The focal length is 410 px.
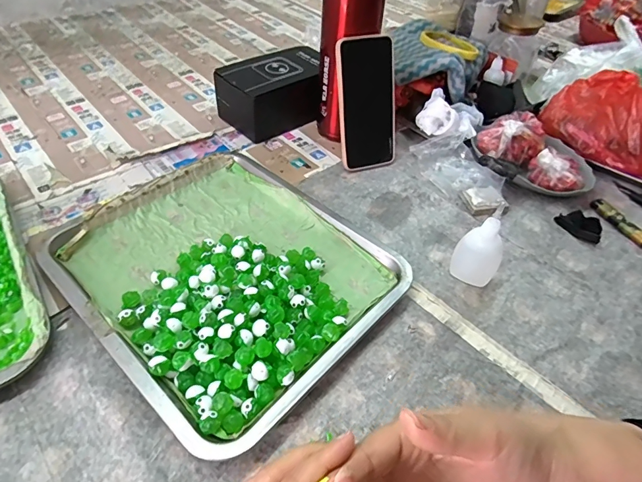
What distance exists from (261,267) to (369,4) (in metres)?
0.343

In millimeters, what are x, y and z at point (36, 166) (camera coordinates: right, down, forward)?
(-367, -96, 526)

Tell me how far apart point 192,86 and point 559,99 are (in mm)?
575

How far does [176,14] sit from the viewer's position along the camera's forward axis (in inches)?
35.64

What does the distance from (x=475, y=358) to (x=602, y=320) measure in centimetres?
14.6

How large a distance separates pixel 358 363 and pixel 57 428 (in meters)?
0.242

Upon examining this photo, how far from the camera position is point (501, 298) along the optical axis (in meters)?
0.418

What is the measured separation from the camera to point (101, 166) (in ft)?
1.758

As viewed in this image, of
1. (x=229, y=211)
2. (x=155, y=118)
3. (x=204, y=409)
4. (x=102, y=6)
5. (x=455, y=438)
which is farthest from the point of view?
(x=102, y=6)

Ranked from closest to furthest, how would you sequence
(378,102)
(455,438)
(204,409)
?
(455,438) < (204,409) < (378,102)

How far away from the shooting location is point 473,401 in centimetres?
34.3

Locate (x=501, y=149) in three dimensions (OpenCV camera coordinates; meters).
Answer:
(0.242, -0.123, 0.548)

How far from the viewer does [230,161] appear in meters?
0.533

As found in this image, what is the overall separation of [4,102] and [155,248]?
415mm

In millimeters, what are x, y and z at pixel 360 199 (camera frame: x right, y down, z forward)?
(50, -53, 518)

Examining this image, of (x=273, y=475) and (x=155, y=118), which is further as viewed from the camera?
(x=155, y=118)

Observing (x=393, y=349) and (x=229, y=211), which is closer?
(x=393, y=349)

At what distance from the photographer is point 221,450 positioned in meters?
0.285

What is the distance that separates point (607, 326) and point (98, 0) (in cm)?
211.7

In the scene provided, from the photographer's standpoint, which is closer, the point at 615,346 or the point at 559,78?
the point at 615,346

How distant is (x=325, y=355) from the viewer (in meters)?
0.345

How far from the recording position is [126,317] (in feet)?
1.187

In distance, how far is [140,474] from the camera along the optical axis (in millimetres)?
288
